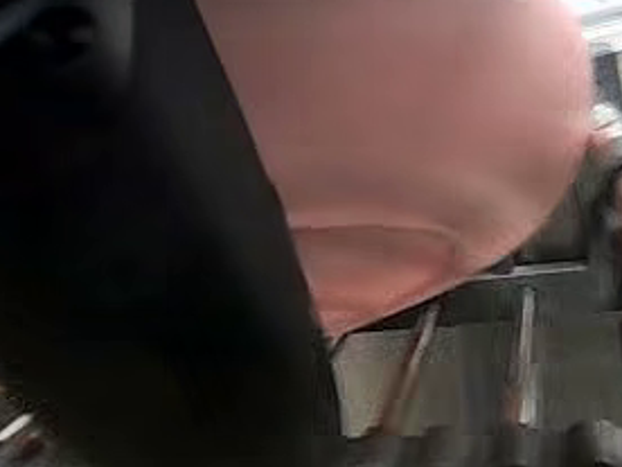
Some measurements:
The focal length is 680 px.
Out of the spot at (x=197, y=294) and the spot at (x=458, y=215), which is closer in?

The spot at (x=197, y=294).

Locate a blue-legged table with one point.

Not visible.

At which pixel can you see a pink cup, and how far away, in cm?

(x=424, y=113), 9.5 cm

